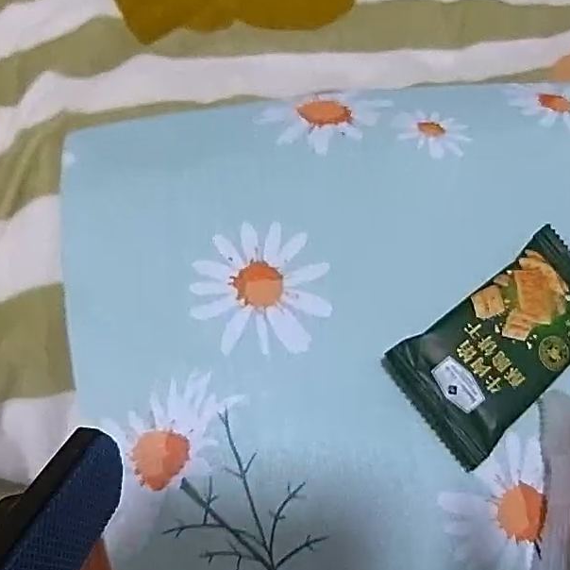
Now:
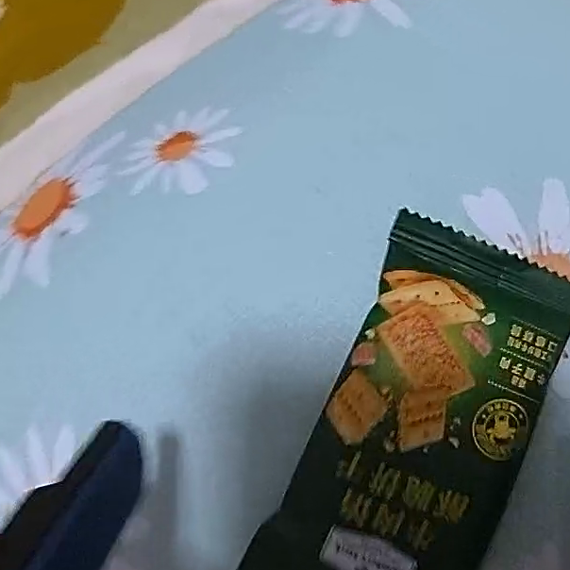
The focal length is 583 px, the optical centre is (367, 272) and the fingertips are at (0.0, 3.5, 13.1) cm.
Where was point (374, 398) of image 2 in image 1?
[499, 302]
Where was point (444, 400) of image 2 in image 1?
[532, 323]
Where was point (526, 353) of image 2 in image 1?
out of view
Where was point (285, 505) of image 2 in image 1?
[430, 331]
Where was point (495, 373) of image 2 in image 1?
[562, 325]
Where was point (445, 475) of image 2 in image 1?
[518, 360]
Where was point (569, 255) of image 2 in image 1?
out of view
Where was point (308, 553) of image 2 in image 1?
[429, 364]
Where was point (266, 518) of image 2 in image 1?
[417, 333]
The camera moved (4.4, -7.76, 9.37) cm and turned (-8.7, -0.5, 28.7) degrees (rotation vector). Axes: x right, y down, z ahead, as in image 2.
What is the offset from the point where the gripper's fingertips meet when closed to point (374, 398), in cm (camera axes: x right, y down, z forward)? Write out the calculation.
Match in image 1: (499, 302)
Lens distortion: small
With the camera's turn undone = (499, 302) rotated by (8.7, 0.5, -28.7) degrees = (482, 147)
Shift in y = 147 - 398 = -251 px
Pixels from centre = 147 - 272 = -125 px
Depth = (focal length * move down - pixels from centre * move ahead) / shift = (583 * (-7.76) - (-125) * 9.37) / (-251) = (-4524.08 - (-1171.25)) / (-251) = -3352.83 / (-251) = 13.4 cm
Right of the camera = (x - centre x) * depth / focal length = (374 - 367) * 13.4 / 583 = 0.2 cm
Down from the camera = (y - centre y) * depth / focal length = (398 - 272) * 13.4 / 583 = 2.9 cm
Offset = (right, down, depth) - fingertips = (0.2, 2.9, 13.4) - (0.0, 3.5, 13.1) = (0.2, -0.6, 0.3) cm
Is that point where the fingertips would close? yes
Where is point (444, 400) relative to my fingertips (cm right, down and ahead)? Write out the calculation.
Match in image 1: (532, 323)
Lens distortion: small
With the camera's turn undone = (532, 323) rotated by (8.7, 0.5, -28.7) degrees = (521, 150)
Shift in y = 150 - 400 = -250 px
Pixels from centre = 150 - 272 = -122 px
Depth = (focal length * move down - pixels from centre * move ahead) / shift = (583 * (-7.76) - (-122) * 9.37) / (-250) = (-4524.08 - (-1143.14)) / (-250) = -3380.94 / (-250) = 13.5 cm
Right of the camera = (x - centre x) * depth / focal length = (444 - 367) * 13.5 / 583 = 1.8 cm
Down from the camera = (y - centre y) * depth / focal length = (400 - 272) * 13.5 / 583 = 3.0 cm
Offset = (right, down, depth) - fingertips = (1.8, 3.0, 13.5) - (0.0, 3.5, 13.1) = (1.8, -0.5, 0.4) cm
Is that point where the fingertips would close? maybe
